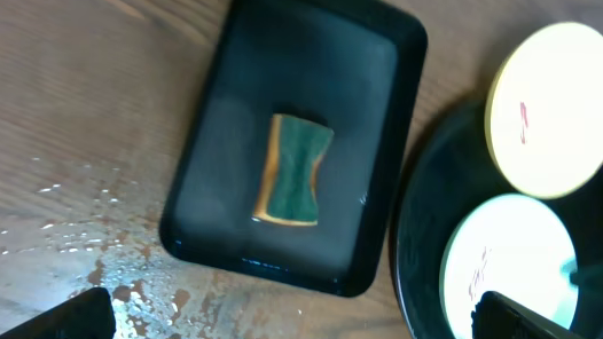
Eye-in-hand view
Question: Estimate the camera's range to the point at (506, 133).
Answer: Roughly 15.9 inches from the viewpoint.

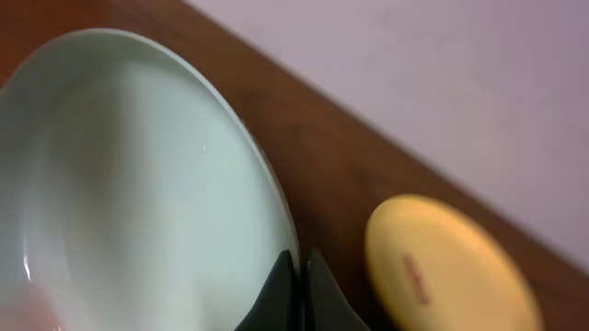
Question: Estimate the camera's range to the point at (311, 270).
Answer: Roughly 3.0 inches from the viewpoint.

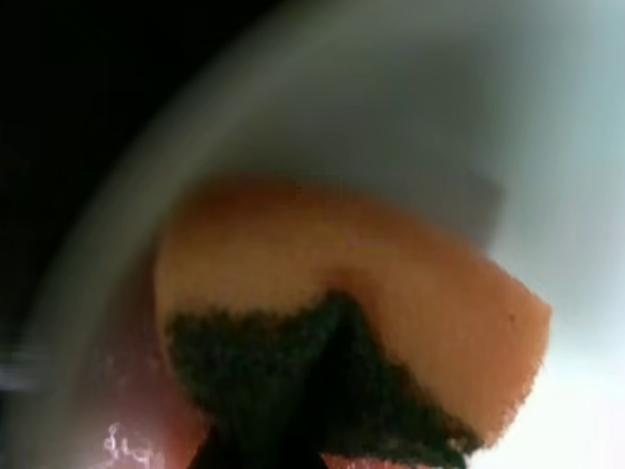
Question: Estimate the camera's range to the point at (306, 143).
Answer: Roughly 3.3 inches from the viewpoint.

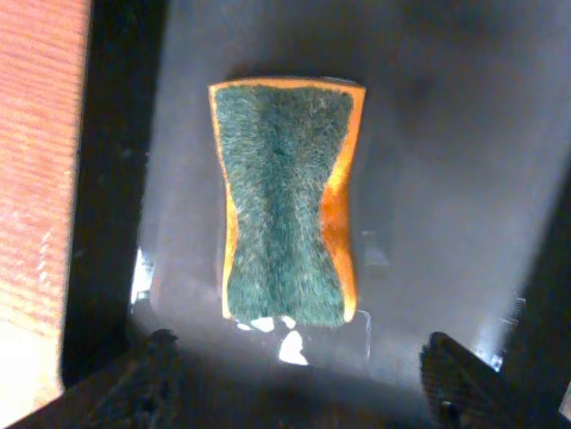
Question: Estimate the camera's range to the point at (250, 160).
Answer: Roughly 5.3 inches from the viewpoint.

